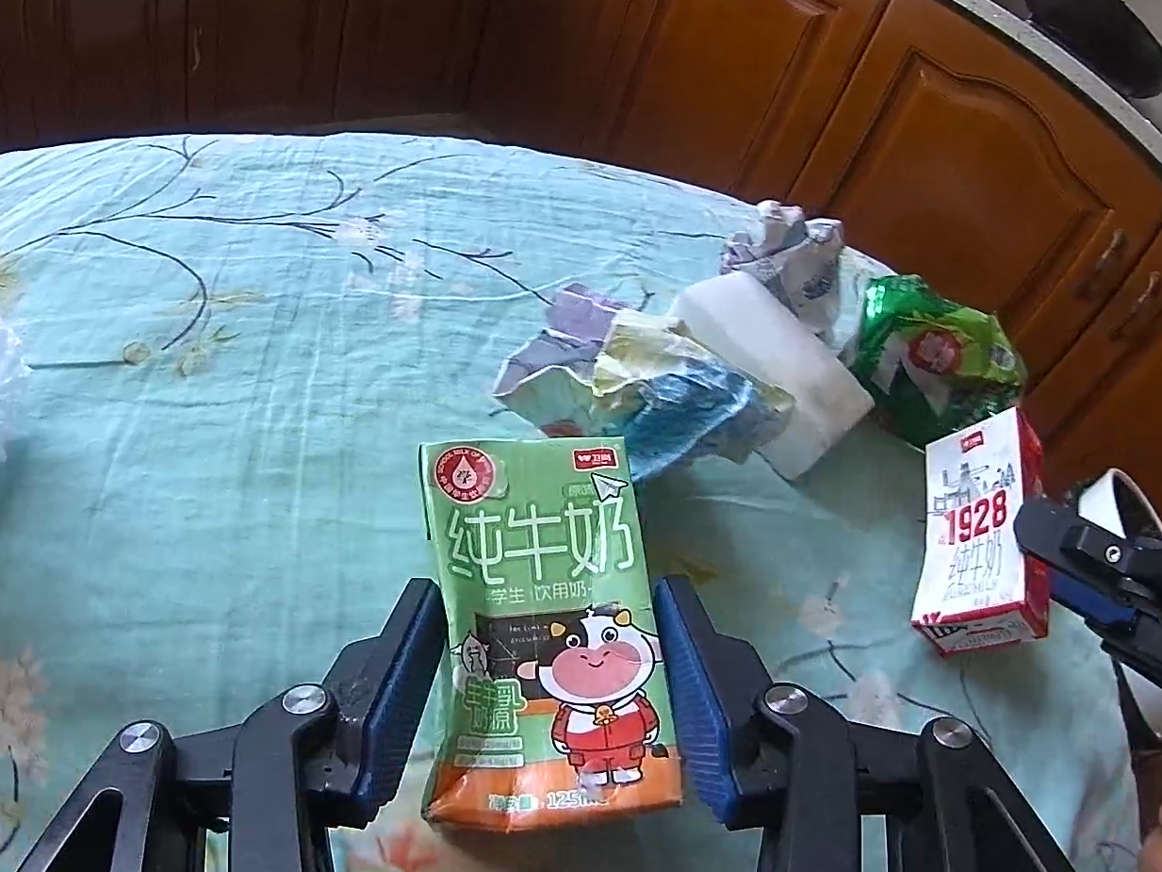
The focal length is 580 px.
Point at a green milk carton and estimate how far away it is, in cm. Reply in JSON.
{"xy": [548, 645], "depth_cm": 10.6}
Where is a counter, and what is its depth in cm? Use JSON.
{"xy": [195, 409], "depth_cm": 15.1}
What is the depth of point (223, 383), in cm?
16.0
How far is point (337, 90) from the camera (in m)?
1.092
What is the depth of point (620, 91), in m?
0.930
